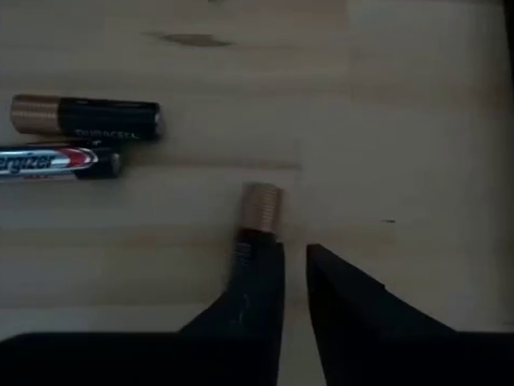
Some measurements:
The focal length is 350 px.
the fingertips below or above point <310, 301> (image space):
Above.
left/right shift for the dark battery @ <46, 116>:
Left: 3.3 in.
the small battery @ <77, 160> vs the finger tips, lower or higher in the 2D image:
Higher.
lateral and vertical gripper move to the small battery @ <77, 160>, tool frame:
Left: 2.9 in and up: 1.0 in.
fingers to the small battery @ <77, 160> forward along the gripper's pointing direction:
0.7 in.
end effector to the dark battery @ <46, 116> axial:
1.0 in.
